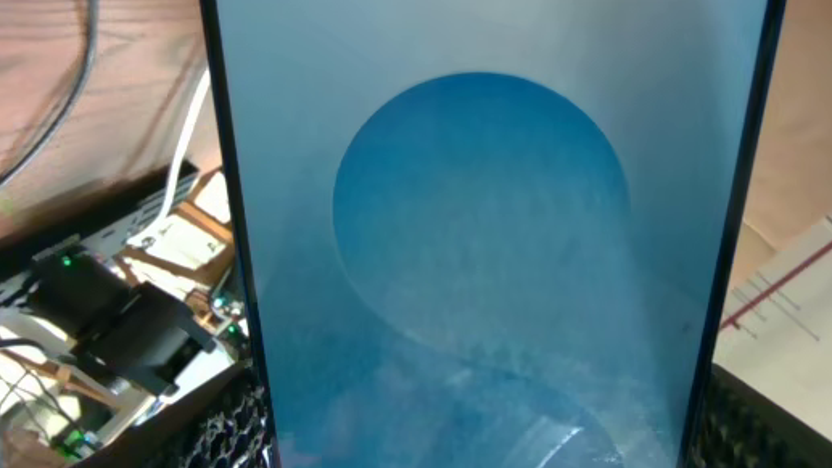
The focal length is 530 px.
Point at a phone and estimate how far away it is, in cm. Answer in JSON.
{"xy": [493, 71], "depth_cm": 7.0}
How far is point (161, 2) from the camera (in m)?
0.394
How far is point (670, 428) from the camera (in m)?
0.088
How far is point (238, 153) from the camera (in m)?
0.073
